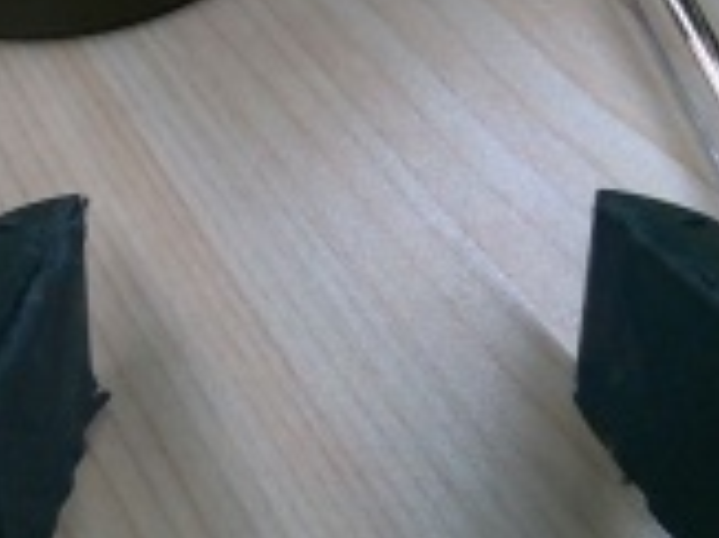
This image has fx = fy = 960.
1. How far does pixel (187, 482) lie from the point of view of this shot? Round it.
0.10 m, roughly.
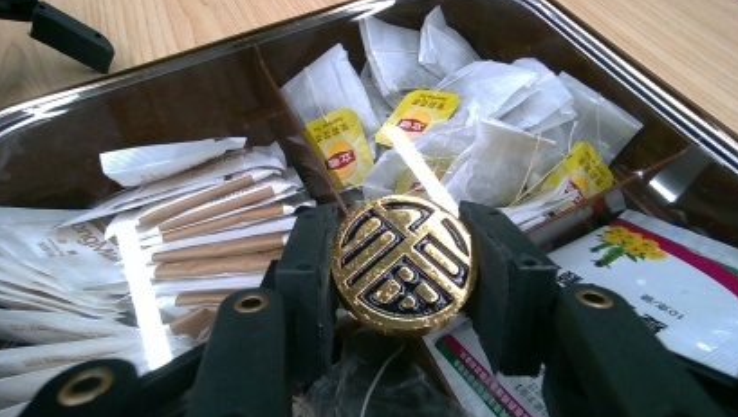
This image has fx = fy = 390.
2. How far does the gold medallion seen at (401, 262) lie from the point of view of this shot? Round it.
0.09 m, roughly.
